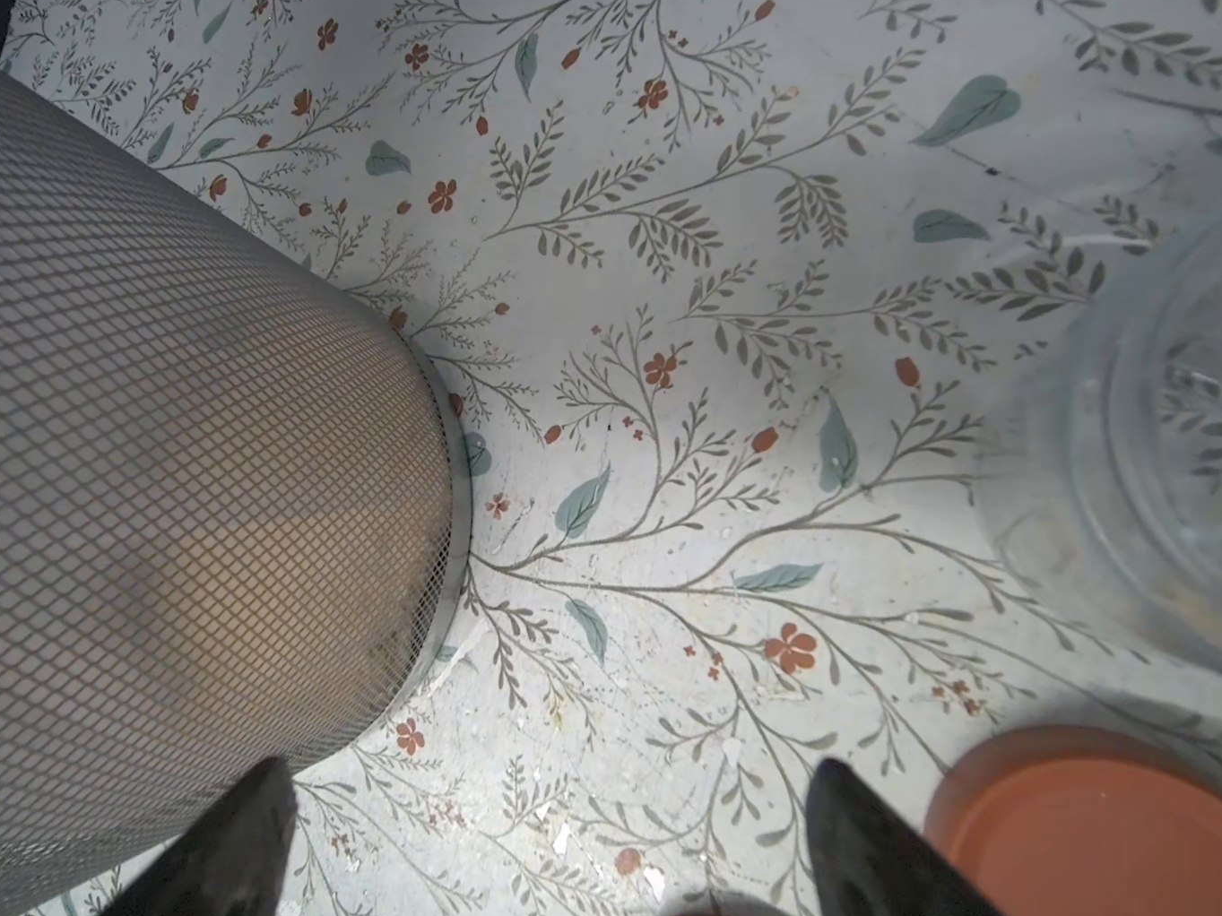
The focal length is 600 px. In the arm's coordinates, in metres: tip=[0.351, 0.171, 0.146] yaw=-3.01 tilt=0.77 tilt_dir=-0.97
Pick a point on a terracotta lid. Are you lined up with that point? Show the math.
Terracotta lid: at (1122, 861)
Going straight down, the gripper lands at: (708, 682)
Gap right in the picture: about 0.105 m
Gap up in the picture: about -0.031 m
Picture right, in the arm's axes = (cos(yaw), sin(yaw)) = (cos(-3.01), sin(-3.01)) = (-0.991, -0.131)
Picture up, in the arm's axes = (-sin(yaw), cos(yaw)) = (0.131, -0.991)
Move = gap right * picture right + gap up * picture up = 0.105 * (-0.991, -0.131) + (-0.031) * (0.131, -0.991) = (-0.108, 0.017) m
New position = tip + move = (0.351, 0.171) + (-0.108, 0.017) = (0.243, 0.188) m
Length of the move = sqrt((-0.108)^2 + 0.017^2) = 0.109 m
Lined up (within 0.02 m)? 0.109 >= 0.02, so no
